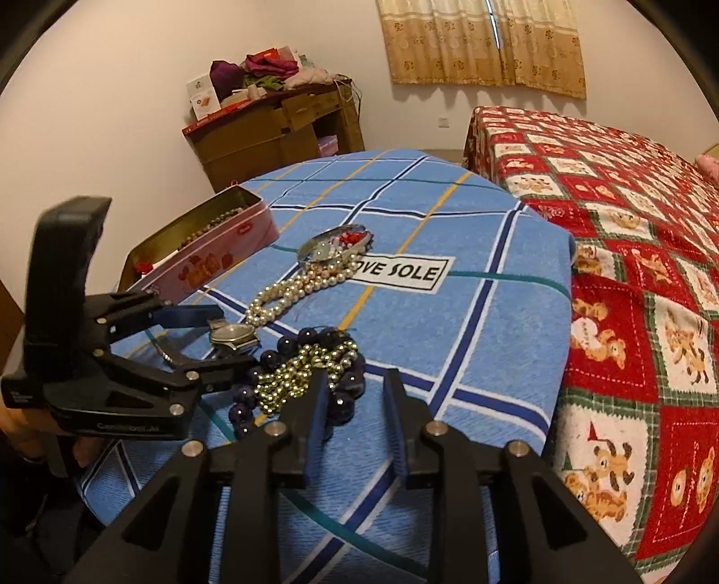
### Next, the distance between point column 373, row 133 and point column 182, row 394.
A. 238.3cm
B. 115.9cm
A

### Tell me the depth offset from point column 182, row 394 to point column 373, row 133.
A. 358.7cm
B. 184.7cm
B

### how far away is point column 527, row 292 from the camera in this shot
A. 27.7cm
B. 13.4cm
B

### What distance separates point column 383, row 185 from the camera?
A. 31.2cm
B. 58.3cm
A

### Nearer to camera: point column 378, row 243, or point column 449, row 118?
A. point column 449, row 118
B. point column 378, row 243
B

